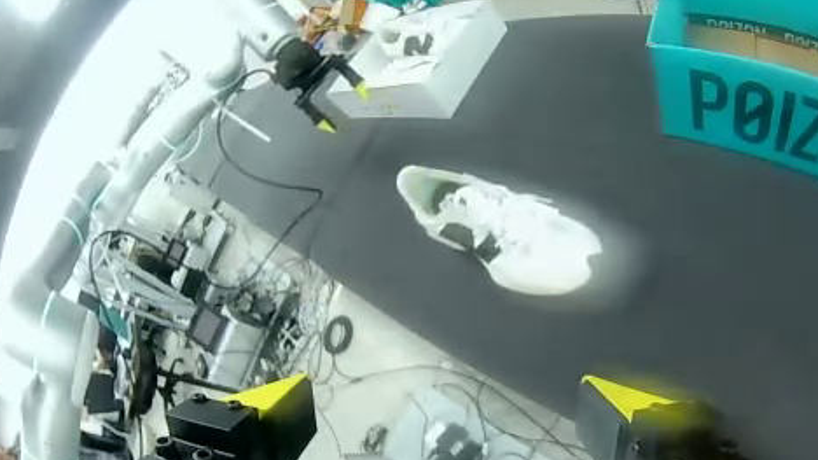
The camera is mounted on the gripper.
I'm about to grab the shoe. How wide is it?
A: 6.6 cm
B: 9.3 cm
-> B
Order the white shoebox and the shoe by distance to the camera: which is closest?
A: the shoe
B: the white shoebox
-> A
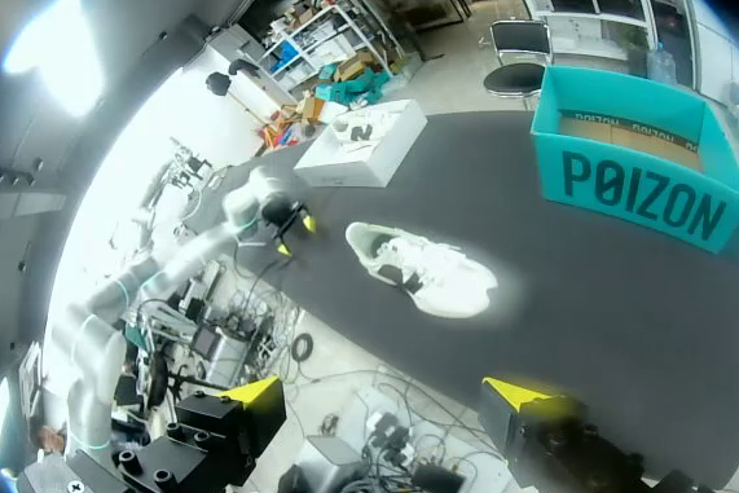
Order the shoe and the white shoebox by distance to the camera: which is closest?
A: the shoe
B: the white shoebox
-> A
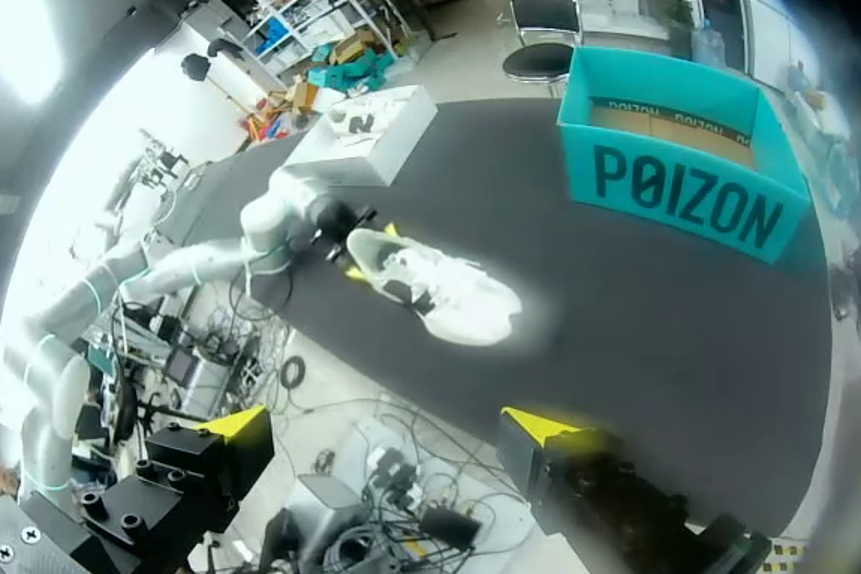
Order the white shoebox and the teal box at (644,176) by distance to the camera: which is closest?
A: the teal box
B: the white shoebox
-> A
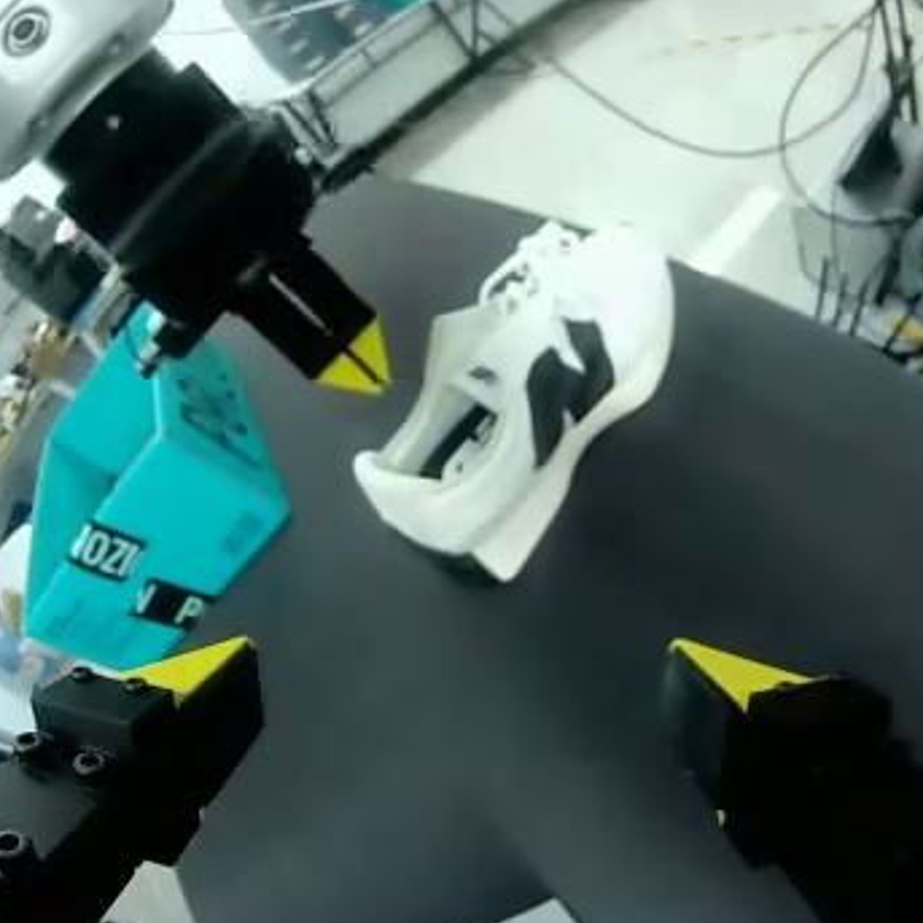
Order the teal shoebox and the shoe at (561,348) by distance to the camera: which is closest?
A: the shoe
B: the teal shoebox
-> A
